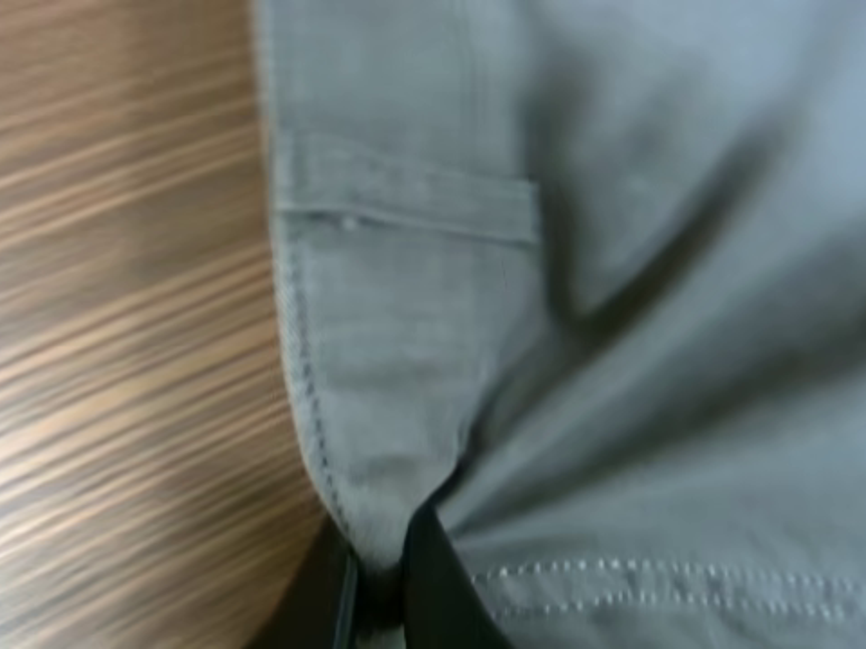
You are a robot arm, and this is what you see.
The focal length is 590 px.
(1) Give the horizontal offset in the image from the fingertips to the grey cloth at 619,195. Answer in centimeters.
Solution: 4.4 centimeters right
(2) What distance along the pointing axis separates the jaws from the grey cloth at 619,195? Answer in centimeters.
Solution: around 3.8 centimeters
